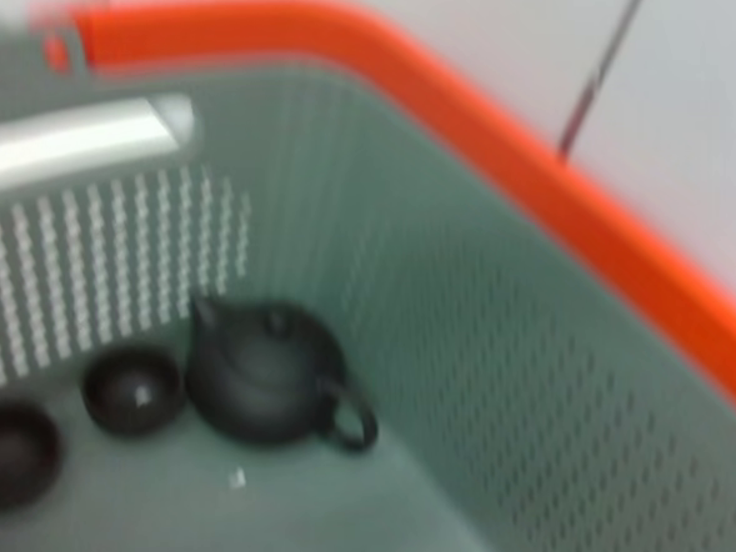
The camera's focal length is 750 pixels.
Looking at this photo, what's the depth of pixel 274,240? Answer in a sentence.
Pixel 274,240 sits about 393 millimetres away.

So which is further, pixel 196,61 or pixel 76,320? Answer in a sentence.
It's pixel 76,320.

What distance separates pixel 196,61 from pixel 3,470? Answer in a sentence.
I'd say 191 millimetres.

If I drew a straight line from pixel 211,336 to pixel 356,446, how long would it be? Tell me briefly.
About 91 millimetres apart.

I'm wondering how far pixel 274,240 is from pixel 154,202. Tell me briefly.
Straight line: 72 millimetres.

